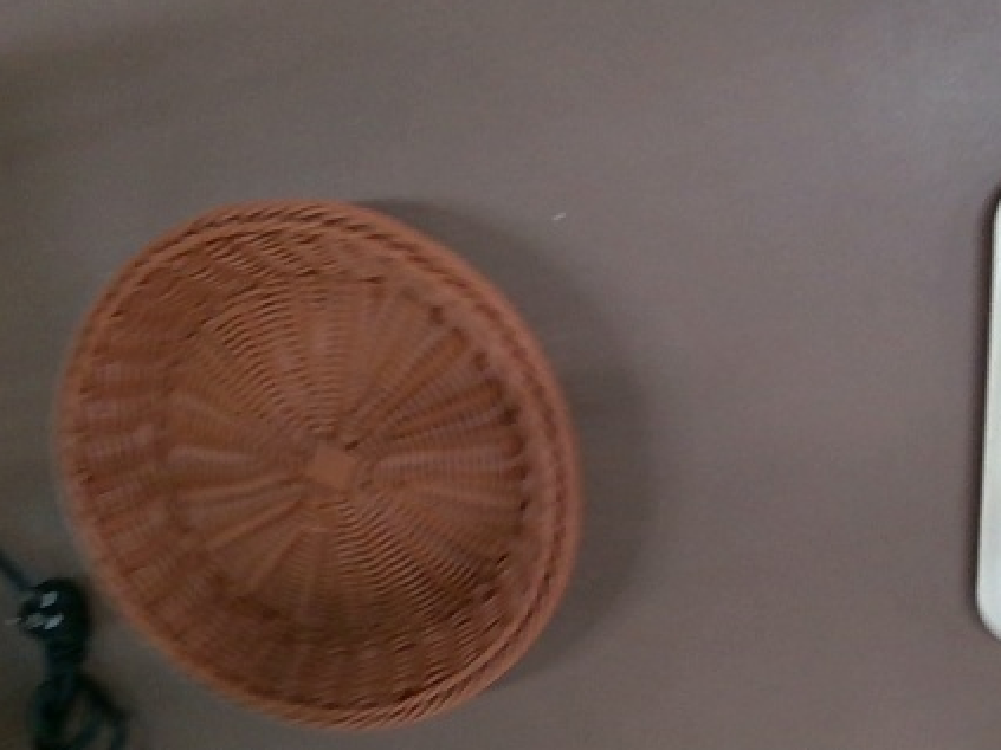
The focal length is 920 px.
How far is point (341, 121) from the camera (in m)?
0.49
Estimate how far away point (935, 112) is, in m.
0.46
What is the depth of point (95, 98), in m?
0.50
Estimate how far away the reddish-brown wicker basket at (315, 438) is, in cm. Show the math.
Physical size: about 28.7 cm
Edge pixels: (126, 268), (518, 660)
Size in the image = sqrt((518 - 126)^2 + (660 - 268)^2) = 554 px
Distance from the camera = focal length * physical size / size in the image = 920 * 28.7 / 554 = 47.7 cm
